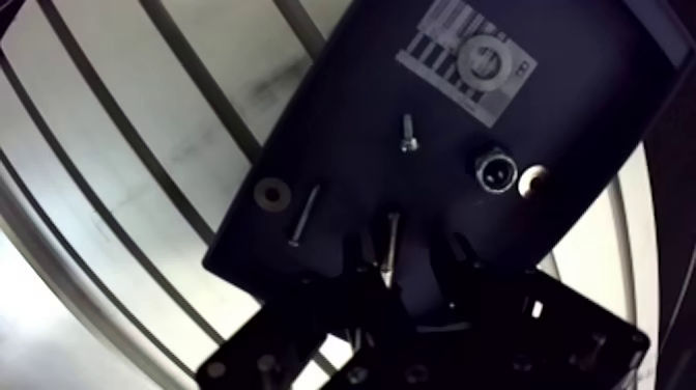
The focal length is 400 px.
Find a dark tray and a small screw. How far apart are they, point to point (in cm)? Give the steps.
Dark tray: pixel (574, 122), depth ≈ 15.3 cm
Small screw: pixel (409, 142), depth ≈ 15.7 cm
Offset in the image plane ≈ 7.8 cm
Depth offset = 15.7 - 15.3 = 0.4 cm
Distance = √(offset in the image plane² + depth offset²) = √(7.8² + 0.4²) = 7.8 cm
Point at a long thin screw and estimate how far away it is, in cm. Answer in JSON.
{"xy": [293, 242], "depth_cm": 18.1}
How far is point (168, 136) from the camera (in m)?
0.18
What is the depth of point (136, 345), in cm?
25.2
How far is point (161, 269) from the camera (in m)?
0.21
